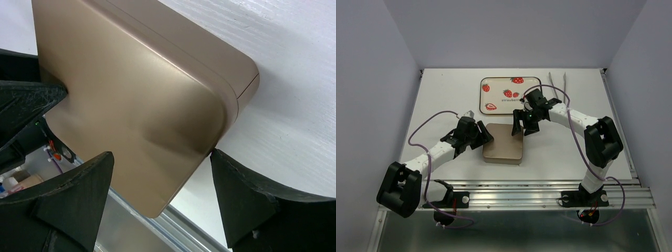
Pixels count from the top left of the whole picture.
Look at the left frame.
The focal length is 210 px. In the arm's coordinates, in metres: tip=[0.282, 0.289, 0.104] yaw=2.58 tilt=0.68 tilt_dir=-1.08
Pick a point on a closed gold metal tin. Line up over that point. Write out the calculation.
Closed gold metal tin: at (137, 94)
Where the gripper would land: (165, 150)
Offset right in the picture ≈ -0.023 m
Offset up in the picture ≈ 0.039 m
Picture right, in the arm's axes = (cos(yaw), sin(yaw)) = (cos(2.58), sin(2.58)) = (-0.846, 0.533)
Picture up, in the arm's axes = (-sin(yaw), cos(yaw)) = (-0.533, -0.846)
Move = offset right · picture right + offset up · picture up = -0.023 · (-0.846, 0.533) + 0.039 · (-0.533, -0.846) = (-0.001, -0.045) m
New position = tip + move = (0.282, 0.289) + (-0.001, -0.045) = (0.281, 0.244) m
Length of the move = √((-0.001)² + (-0.045)²) = 0.045 m
Lined up before the move (within 0.02 m)? 0.045 ≥ 0.02, so no
